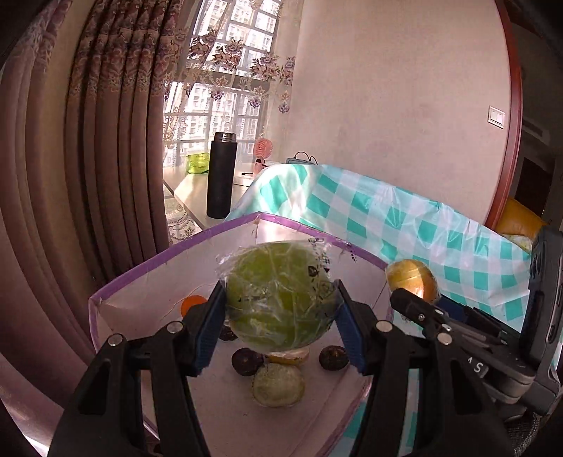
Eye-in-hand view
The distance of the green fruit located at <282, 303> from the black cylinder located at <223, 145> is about 0.463 meters.
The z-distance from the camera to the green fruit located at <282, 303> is 0.084 meters.
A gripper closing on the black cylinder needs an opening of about 0.061 meters.
